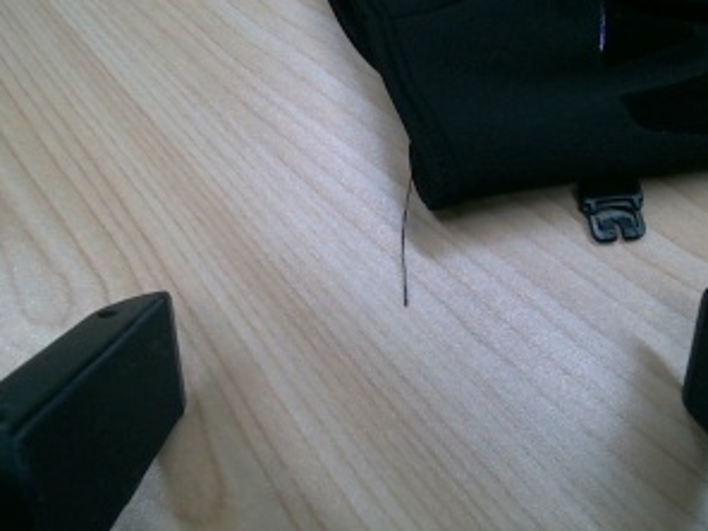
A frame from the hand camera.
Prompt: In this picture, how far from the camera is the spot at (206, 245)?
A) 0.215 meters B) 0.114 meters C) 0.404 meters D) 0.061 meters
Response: B)

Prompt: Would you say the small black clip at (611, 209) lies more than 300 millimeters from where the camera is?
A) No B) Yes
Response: A)

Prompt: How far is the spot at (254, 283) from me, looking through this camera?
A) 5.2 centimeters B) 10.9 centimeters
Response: B)

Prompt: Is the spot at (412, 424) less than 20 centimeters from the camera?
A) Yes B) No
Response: A)

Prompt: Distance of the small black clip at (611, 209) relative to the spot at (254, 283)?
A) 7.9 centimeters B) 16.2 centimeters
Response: A)

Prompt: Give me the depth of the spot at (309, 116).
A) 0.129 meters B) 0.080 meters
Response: A)

